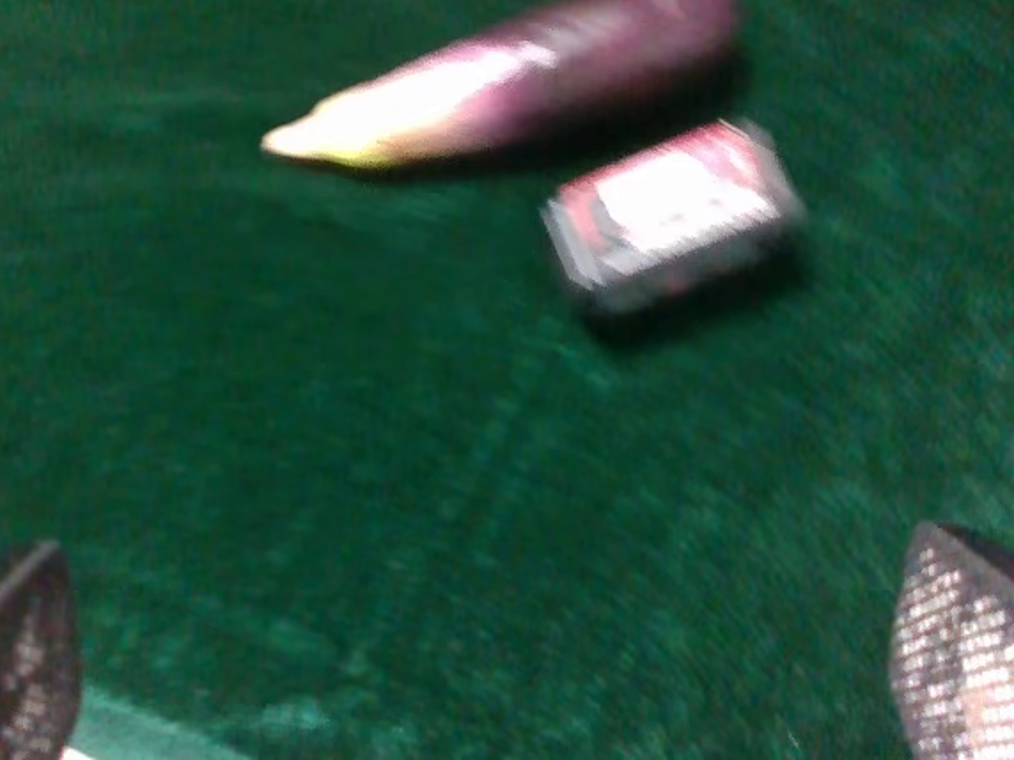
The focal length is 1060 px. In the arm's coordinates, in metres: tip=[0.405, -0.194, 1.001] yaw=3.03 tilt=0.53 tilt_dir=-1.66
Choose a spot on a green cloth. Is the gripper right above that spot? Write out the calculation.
Green cloth: at (369, 507)
Going straight down, the gripper lands at: (465, 525)
Offset right in the image ~ -0.036 m
Offset up in the image ~ 0.006 m
Image right, in the arm's axes = (cos(yaw), sin(yaw)) = (cos(3.03), sin(3.03)) = (-0.994, 0.111)
Image up, in the arm's axes = (-sin(yaw), cos(yaw)) = (-0.111, -0.994)
Move = offset right * image right + offset up * image up = -0.036 * (-0.994, 0.111) + 0.006 * (-0.111, -0.994) = (0.035, -0.010) m
New position = tip + move = (0.405, -0.194) + (0.035, -0.010) = (0.440, -0.204) m
Distance to move = sqrt(0.035**2 + (-0.010)**2) = 0.036 m
Lined up (within 0.02 m)? 0.036 >= 0.02, so no
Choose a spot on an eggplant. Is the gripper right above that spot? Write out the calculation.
Eggplant: at (610, 46)
Going straight down, the gripper lands at: (465, 525)
Offset right in the image ~ 0.052 m
Offset up in the image ~ 0.167 m
Image right, in the arm's axes = (cos(yaw), sin(yaw)) = (cos(3.03), sin(3.03)) = (-0.994, 0.111)
Image up, in the arm's axes = (-sin(yaw), cos(yaw)) = (-0.111, -0.994)
Move = offset right * image right + offset up * image up = 0.052 * (-0.994, 0.111) + 0.167 * (-0.111, -0.994) = (-0.070, -0.160) m
New position = tip + move = (0.405, -0.194) + (-0.070, -0.160) = (0.335, -0.354) m
Distance to move = sqrt((-0.070)**2 + (-0.160)**2) = 0.175 m
Lined up (within 0.02 m)? 0.175 >= 0.02, so no
